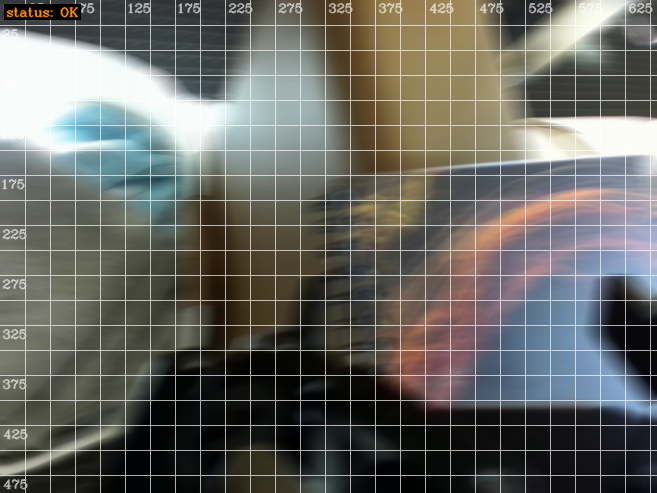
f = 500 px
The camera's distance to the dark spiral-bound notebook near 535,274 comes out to 183mm.
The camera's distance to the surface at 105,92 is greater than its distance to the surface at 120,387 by 88mm.
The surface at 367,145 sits 229mm from the camera.
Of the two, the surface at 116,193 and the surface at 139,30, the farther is the surface at 139,30.
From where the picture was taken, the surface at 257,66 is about 350mm away.
